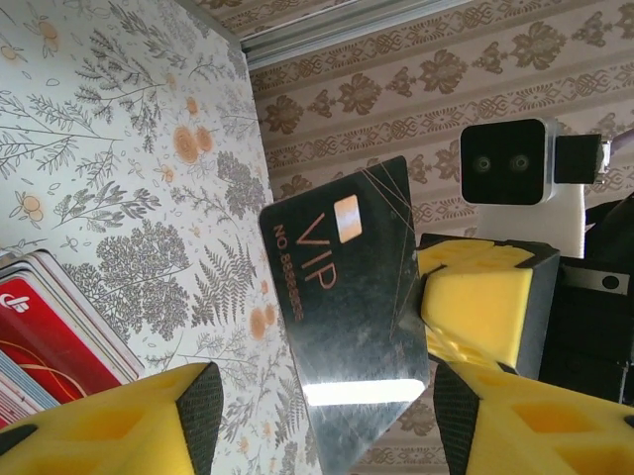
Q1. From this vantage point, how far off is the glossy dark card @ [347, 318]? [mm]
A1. The glossy dark card @ [347, 318] sits about 103 mm away.

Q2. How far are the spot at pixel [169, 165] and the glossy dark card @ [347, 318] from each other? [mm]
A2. The distance is about 335 mm.

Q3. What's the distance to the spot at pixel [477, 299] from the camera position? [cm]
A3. Its depth is about 12.7 cm.

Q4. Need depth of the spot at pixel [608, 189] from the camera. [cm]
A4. About 52.3 cm.

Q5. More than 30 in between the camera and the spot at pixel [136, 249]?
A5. no

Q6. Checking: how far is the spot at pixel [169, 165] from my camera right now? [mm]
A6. It's about 383 mm away.

